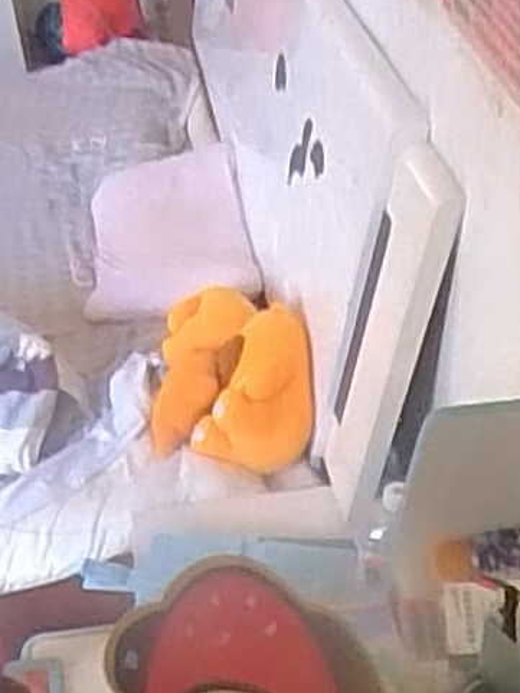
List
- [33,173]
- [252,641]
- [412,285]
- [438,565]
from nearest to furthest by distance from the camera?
[252,641], [438,565], [412,285], [33,173]

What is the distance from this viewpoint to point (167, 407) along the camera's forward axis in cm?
140.6

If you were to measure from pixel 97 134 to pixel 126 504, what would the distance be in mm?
1239

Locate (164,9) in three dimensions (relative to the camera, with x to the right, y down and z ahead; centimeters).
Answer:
(-25.9, -89.5, 270.0)

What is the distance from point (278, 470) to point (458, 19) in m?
0.638

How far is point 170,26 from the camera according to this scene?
272.2 cm

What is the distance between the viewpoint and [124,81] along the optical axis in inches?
93.37

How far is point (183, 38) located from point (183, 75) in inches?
12.86

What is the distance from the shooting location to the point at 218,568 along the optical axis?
1.383 feet

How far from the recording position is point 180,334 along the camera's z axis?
58.49 inches

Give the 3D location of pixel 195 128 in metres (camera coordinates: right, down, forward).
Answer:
(-0.145, -0.472, 2.176)

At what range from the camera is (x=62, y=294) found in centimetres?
184.8

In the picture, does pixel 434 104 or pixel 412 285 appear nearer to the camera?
pixel 434 104

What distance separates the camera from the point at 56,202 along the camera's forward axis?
201.4 centimetres

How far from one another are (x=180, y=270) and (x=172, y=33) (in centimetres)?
115.6

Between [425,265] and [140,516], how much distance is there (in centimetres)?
51.0

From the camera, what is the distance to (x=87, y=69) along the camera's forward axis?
7.962 ft

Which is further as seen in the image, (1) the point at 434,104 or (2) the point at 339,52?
(2) the point at 339,52

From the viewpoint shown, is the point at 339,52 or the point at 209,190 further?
the point at 209,190

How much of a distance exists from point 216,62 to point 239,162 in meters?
0.717

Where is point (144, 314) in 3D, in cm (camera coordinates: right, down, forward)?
(-19.9, -5.1, 163.9)

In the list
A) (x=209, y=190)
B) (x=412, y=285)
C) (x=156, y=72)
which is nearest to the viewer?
(x=412, y=285)

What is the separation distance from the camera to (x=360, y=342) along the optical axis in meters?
1.268
